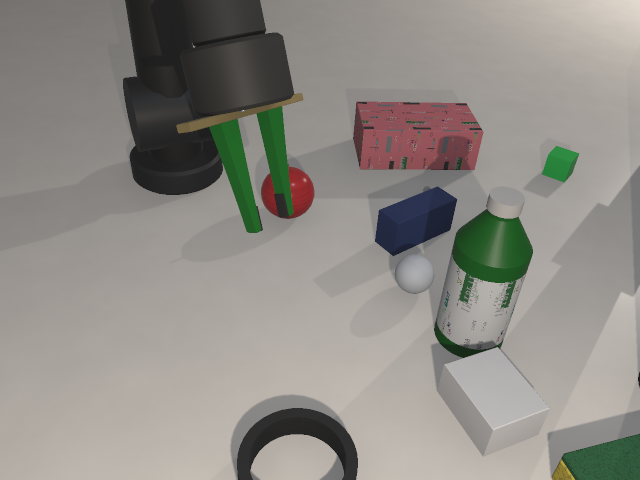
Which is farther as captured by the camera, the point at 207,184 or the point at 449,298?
the point at 207,184

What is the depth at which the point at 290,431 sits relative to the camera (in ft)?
1.649

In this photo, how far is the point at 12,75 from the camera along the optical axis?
3.489ft

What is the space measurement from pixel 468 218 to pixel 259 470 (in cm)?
43.8

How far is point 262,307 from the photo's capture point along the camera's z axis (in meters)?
0.625

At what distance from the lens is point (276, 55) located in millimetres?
409

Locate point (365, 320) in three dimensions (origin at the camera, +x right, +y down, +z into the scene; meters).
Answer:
(0.047, 0.084, 0.617)

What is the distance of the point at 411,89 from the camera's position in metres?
1.094

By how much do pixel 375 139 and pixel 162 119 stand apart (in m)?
0.290

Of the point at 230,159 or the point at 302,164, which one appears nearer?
the point at 230,159

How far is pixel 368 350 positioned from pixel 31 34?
1059 mm

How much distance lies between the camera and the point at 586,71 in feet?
3.955

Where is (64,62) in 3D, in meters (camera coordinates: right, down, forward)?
(-0.484, -0.336, 1.121)

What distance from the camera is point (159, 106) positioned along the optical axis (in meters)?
0.722

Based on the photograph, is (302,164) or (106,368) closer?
(106,368)

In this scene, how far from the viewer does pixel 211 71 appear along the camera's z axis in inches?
15.65

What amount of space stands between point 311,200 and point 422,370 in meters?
0.265
